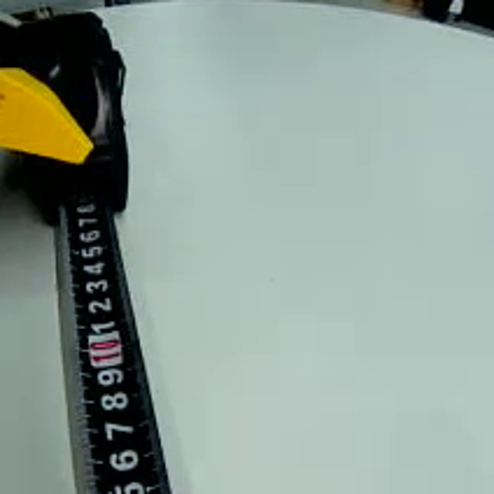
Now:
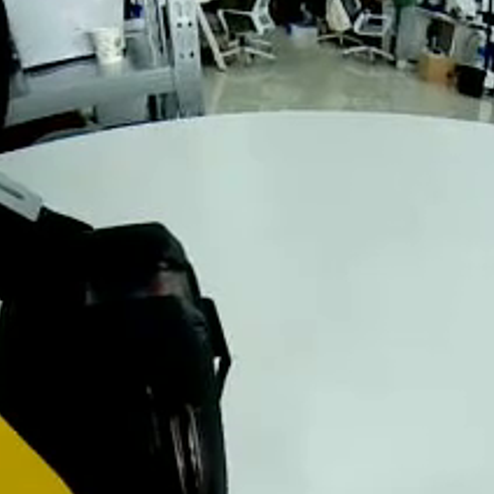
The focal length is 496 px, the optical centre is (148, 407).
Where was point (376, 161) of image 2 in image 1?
[275, 30]
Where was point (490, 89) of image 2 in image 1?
[456, 15]
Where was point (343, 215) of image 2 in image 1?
[236, 56]
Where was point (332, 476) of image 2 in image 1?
[198, 162]
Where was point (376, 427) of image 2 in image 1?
[231, 144]
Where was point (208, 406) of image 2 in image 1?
[106, 67]
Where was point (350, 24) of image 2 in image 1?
out of view
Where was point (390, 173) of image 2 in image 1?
[284, 36]
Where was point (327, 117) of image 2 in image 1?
[246, 4]
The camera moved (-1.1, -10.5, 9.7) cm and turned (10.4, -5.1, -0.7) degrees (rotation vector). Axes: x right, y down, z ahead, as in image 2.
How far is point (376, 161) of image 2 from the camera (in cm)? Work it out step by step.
In image 1: (275, 30)
Lens distortion: too large to triangulate
Depth by eye ≈ 30.6 cm
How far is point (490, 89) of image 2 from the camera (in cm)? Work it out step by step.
In image 1: (456, 15)
Lens distortion: too large to triangulate
Depth by eye ≈ 282.0 cm
